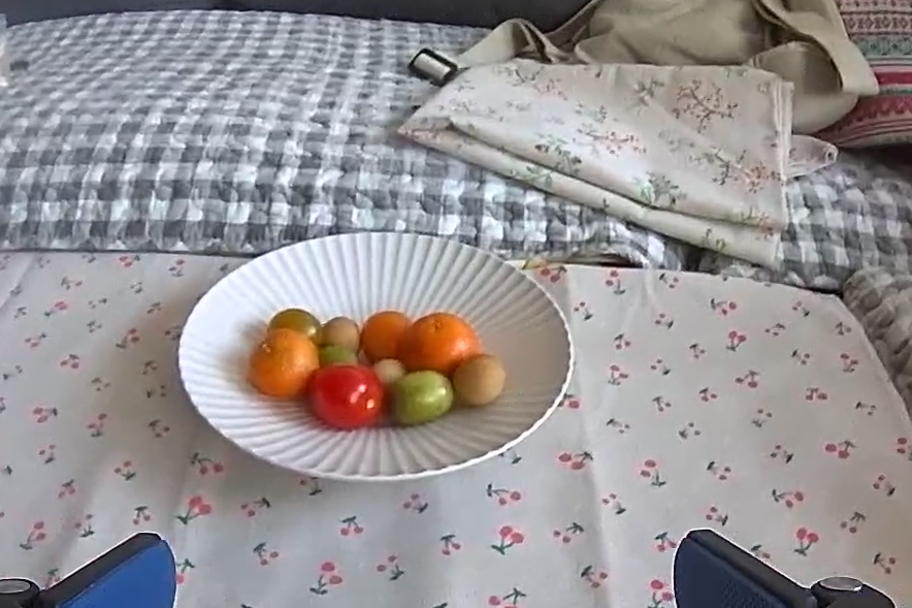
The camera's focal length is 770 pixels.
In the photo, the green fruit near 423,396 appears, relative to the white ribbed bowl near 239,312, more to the right.
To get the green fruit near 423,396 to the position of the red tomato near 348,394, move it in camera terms 4 cm left, 0 cm up and 1 cm back.
